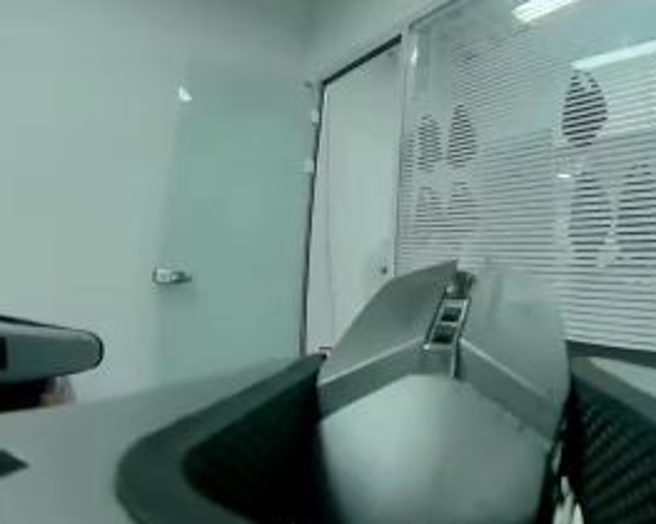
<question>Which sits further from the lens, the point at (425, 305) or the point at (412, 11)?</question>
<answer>the point at (412, 11)</answer>
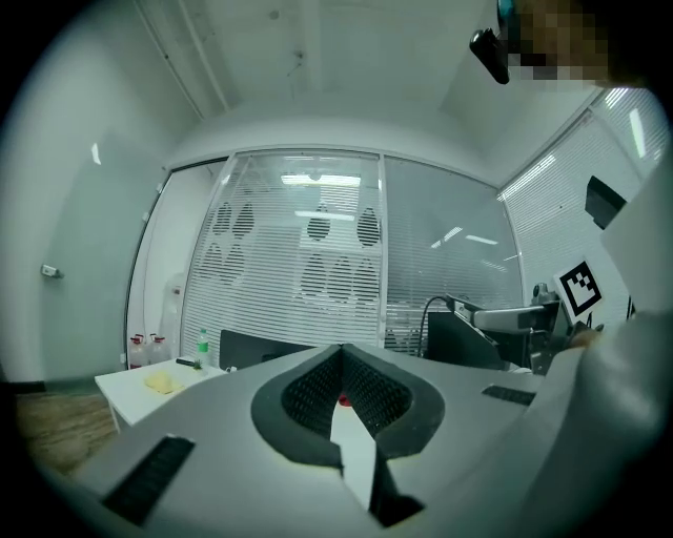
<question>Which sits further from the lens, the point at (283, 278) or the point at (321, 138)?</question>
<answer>the point at (321, 138)</answer>
